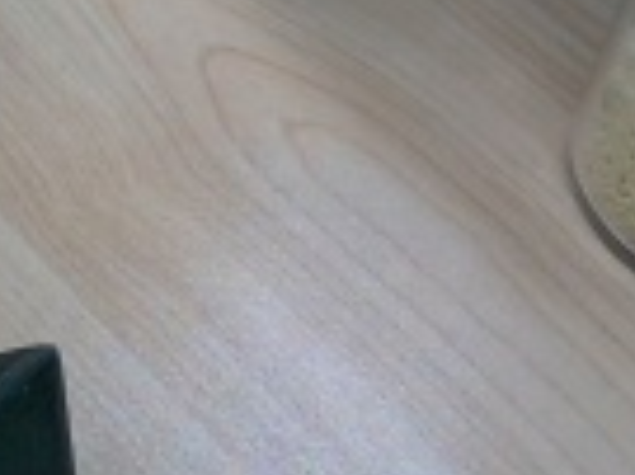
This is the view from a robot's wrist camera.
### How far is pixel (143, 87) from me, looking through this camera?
Close to 16.9 cm.

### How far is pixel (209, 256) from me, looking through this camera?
Close to 14.7 cm.

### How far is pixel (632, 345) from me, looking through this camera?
Close to 14.6 cm.

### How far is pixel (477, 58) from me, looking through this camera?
Close to 18.8 cm.

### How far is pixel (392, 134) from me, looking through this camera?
Close to 17.0 cm.

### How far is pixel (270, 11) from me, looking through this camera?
Close to 18.8 cm.

